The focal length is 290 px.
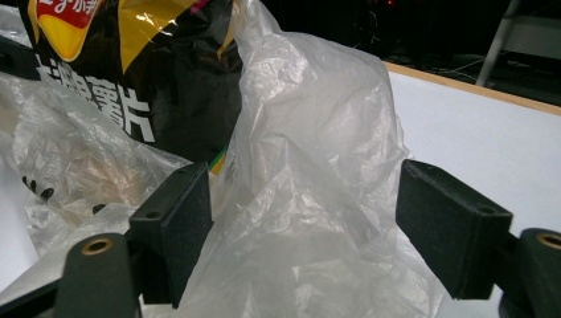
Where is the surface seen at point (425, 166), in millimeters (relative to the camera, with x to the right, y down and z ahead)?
(47, 2, 93)

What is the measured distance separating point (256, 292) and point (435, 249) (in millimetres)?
102

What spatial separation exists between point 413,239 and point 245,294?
9.7 cm

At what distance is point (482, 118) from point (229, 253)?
27.3 cm

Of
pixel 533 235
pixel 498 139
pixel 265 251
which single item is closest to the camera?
pixel 533 235

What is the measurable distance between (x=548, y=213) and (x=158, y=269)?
0.249m

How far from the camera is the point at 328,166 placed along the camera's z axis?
18.8cm

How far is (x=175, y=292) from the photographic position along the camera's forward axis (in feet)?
0.229

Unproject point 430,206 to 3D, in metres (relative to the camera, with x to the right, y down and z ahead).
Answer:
(0.044, 0.013, 0.082)

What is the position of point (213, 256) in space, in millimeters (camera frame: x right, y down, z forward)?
(-38, 55, 164)

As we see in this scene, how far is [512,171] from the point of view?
22.7 cm

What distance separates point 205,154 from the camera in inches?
5.82

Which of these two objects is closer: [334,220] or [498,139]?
[334,220]

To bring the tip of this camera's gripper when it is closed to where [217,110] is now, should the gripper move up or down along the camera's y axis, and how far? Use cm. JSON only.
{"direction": "up", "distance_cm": 3.1}

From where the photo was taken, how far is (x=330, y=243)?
16.9 centimetres

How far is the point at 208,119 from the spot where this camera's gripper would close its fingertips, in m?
0.053

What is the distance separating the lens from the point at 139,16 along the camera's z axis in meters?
0.110

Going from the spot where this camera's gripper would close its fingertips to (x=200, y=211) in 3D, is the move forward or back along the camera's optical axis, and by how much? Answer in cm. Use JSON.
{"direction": "back", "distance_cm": 2.4}

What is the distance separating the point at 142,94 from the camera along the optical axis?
0.398 feet

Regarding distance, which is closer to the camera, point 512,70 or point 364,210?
point 364,210

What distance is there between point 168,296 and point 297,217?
11.1 cm

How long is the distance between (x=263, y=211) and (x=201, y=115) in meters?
0.073

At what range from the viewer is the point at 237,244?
0.167 meters

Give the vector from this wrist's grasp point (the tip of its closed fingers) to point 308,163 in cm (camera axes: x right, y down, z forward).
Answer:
(1.0, -0.6, 7.3)

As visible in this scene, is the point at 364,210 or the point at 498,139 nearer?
the point at 364,210

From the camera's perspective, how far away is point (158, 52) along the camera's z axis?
11.3 centimetres

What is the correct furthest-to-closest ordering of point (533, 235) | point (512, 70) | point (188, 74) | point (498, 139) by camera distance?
1. point (512, 70)
2. point (498, 139)
3. point (188, 74)
4. point (533, 235)
